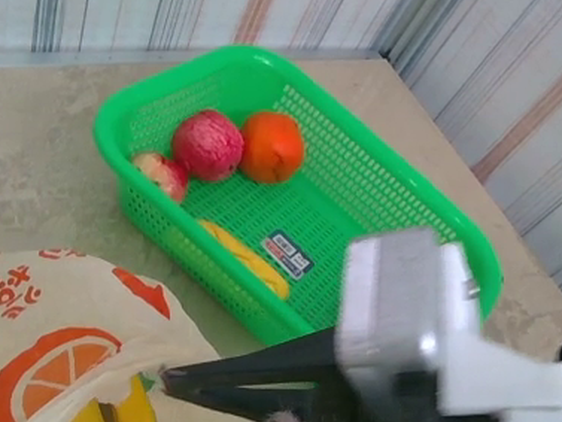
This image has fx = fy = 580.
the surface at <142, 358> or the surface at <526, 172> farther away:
the surface at <526, 172>
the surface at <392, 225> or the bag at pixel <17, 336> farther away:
the surface at <392, 225>
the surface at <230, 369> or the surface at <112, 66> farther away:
the surface at <112, 66>
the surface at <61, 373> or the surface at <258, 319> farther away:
the surface at <258, 319>
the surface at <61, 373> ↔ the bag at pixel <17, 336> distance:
33 mm
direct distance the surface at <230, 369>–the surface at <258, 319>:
284 mm
